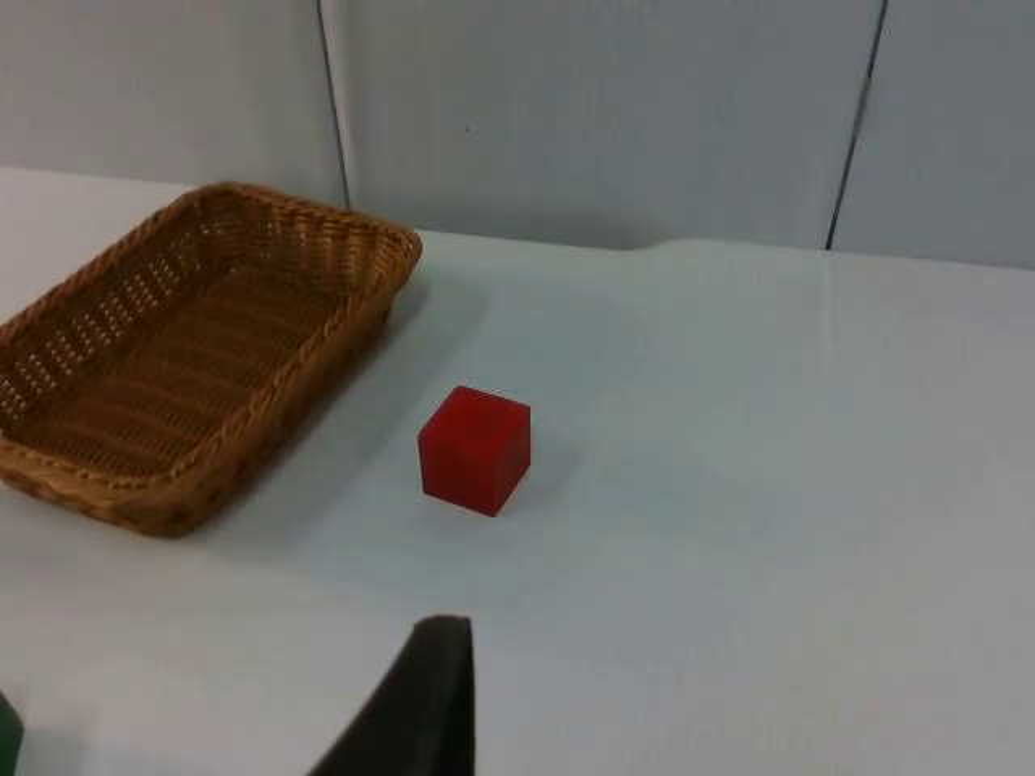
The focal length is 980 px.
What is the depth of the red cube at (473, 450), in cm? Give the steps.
True size: about 6.6 cm
Opposite edges: (456, 502), (492, 395)
Apparent size = sqrt((492 - 456)^2 + (502 - 395)^2) = 113 px
Depth = focal length * true size / apparent size = 980 * 6.6 / 113 = 57.2 cm
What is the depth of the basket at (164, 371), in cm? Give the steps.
True size: about 27.5 cm
Opposite edges: (40, 497), (307, 203)
Apparent size = sqrt((307 - 40)^2 + (497 - 203)^2) = 397 px
Depth = focal length * true size / apparent size = 980 * 27.5 / 397 = 67.9 cm
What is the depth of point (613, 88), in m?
0.72
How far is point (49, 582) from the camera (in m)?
0.54
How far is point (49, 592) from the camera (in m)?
0.54
